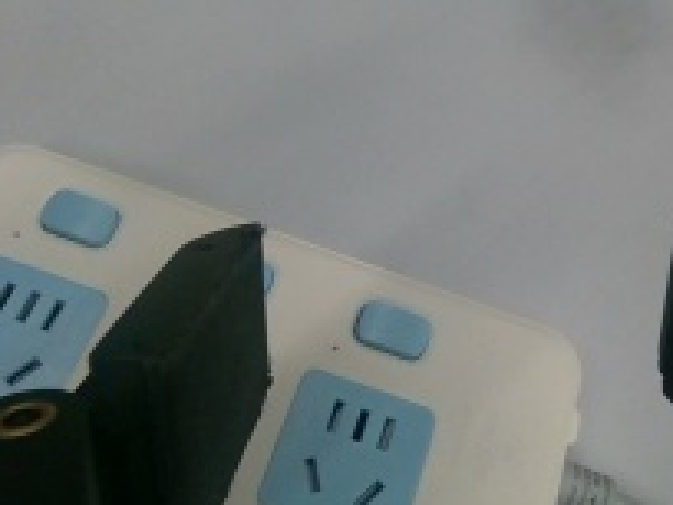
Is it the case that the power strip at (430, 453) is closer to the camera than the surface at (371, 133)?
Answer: yes
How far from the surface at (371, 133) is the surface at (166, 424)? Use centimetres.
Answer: My estimate is 17.7cm.
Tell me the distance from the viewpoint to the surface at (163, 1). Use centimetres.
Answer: The surface at (163, 1) sits about 25.4cm away.
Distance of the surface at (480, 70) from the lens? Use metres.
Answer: Approximately 0.252m.
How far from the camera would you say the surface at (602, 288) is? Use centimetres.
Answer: It's 22.1cm away.
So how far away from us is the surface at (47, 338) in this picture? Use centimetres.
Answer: The depth is 17.5cm.
